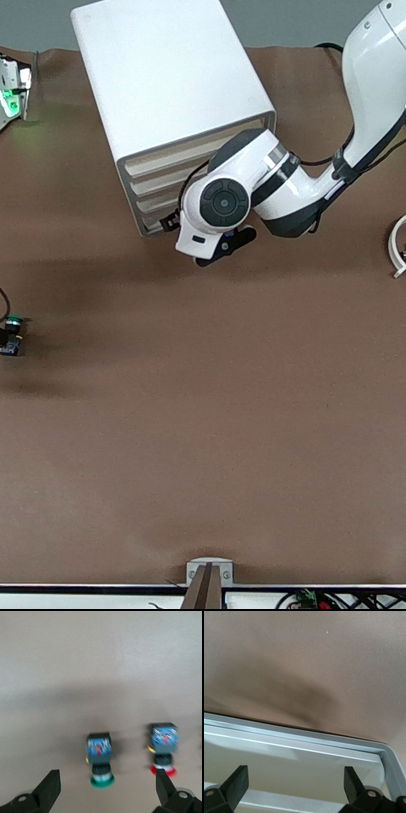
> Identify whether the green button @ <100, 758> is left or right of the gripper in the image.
left
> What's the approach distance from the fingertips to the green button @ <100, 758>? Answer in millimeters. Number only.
63
